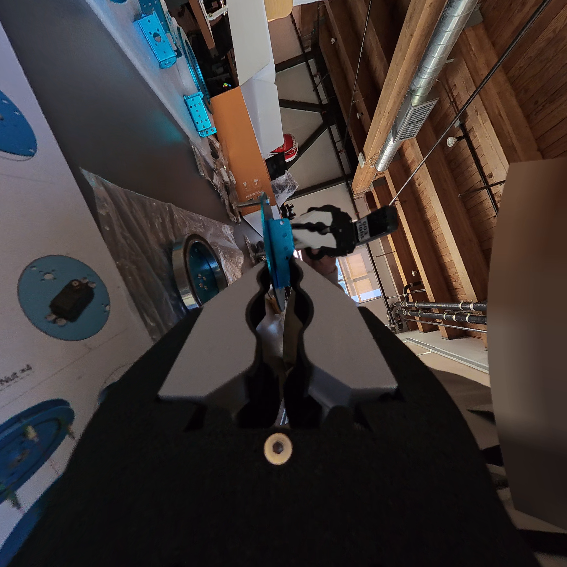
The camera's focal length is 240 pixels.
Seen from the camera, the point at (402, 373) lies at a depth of 0.069 metres.
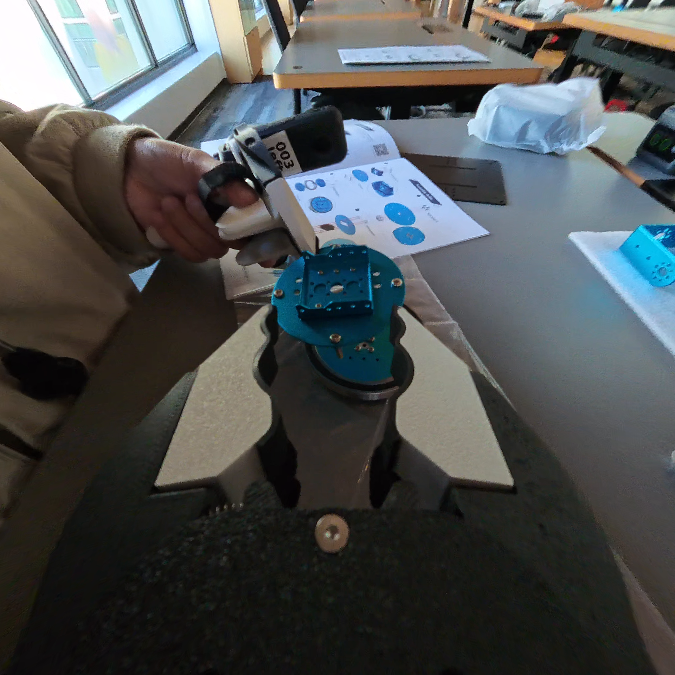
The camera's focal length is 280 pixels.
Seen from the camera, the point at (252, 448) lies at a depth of 0.068 metres.
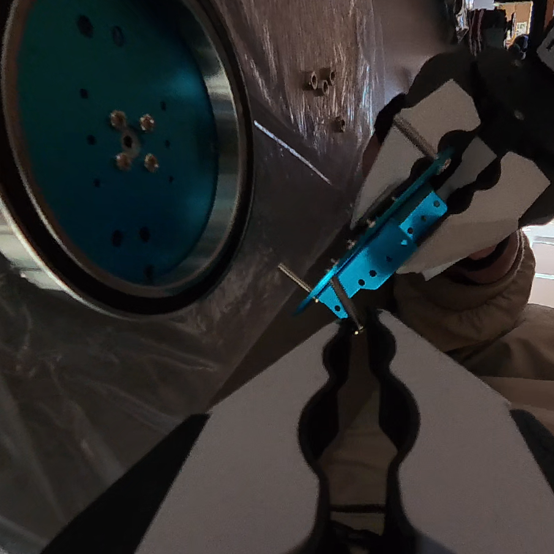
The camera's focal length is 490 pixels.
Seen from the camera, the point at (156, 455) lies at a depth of 0.086 metres.
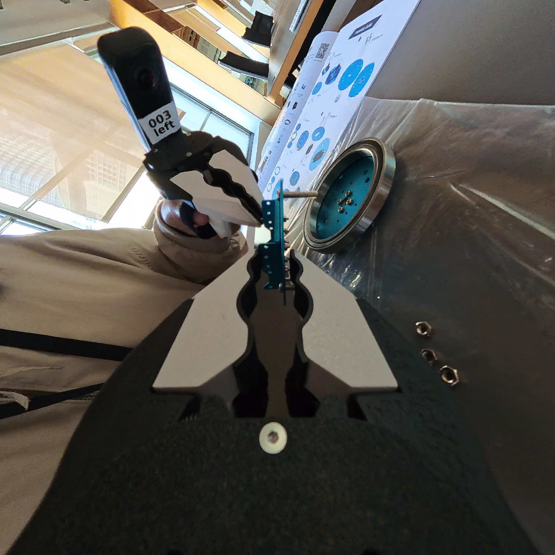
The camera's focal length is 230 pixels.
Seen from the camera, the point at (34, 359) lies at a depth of 0.230 metres.
